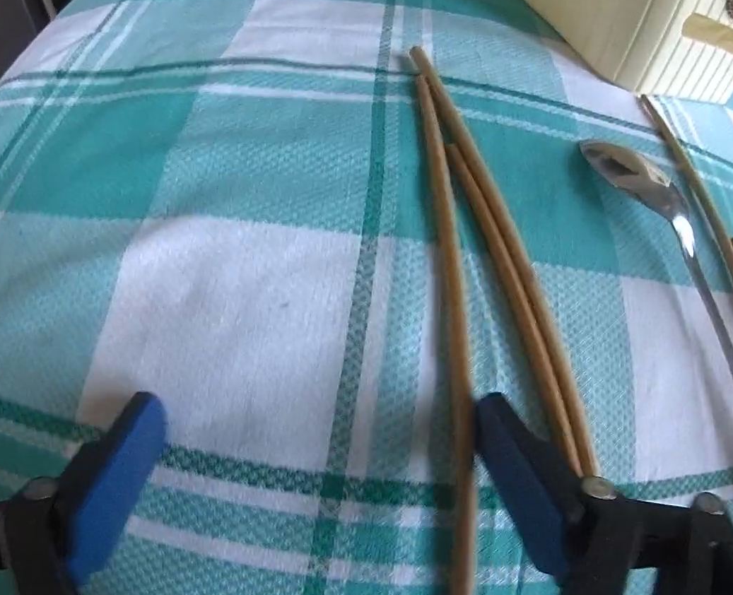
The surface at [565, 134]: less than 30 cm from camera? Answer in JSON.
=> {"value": true}
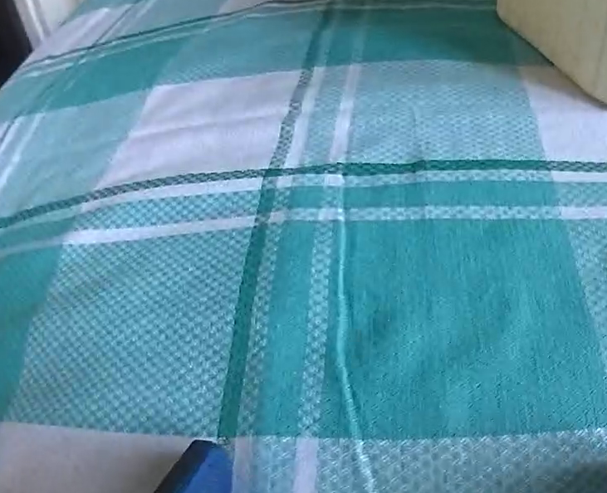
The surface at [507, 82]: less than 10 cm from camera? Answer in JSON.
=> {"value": false}
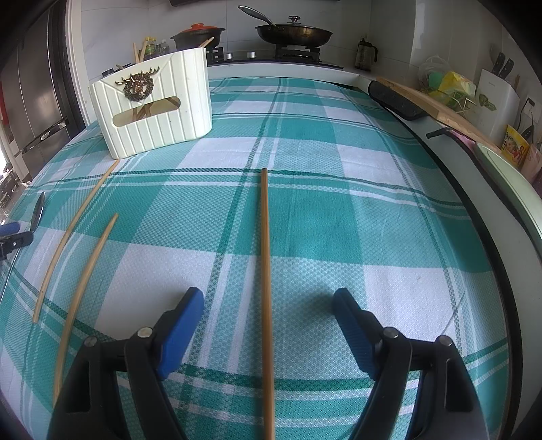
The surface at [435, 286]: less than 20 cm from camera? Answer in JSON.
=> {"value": true}
